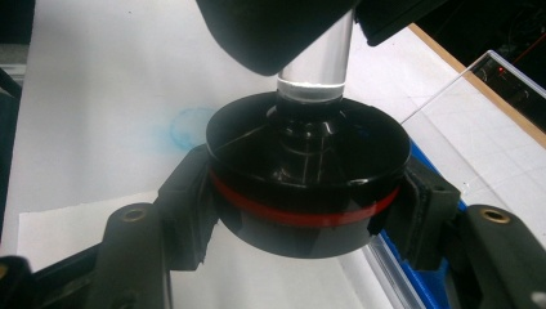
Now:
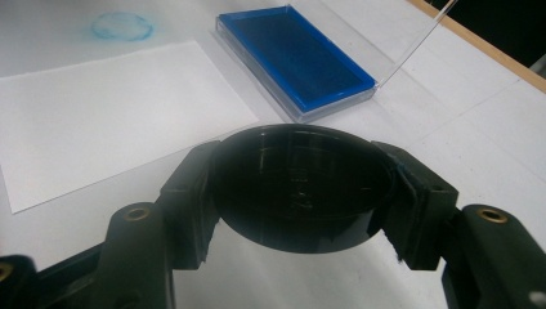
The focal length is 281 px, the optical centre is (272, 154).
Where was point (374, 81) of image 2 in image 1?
hidden
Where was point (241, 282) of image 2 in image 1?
out of view
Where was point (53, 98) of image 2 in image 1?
hidden
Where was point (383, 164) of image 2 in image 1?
on the gripper
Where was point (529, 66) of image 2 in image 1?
out of view
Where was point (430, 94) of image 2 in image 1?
out of view
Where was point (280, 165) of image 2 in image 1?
moved
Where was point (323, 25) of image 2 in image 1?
[430, 149]
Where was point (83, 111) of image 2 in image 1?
hidden
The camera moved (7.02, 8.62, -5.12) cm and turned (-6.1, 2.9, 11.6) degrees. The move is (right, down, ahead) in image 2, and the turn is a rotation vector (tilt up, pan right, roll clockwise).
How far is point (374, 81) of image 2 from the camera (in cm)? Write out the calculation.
Same point in image 1: hidden, so can't triangulate
Depth by eye: about 24.0 cm
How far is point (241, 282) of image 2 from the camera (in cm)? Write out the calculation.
Same point in image 1: out of view, so can't triangulate
Depth by eye: about 14.1 cm
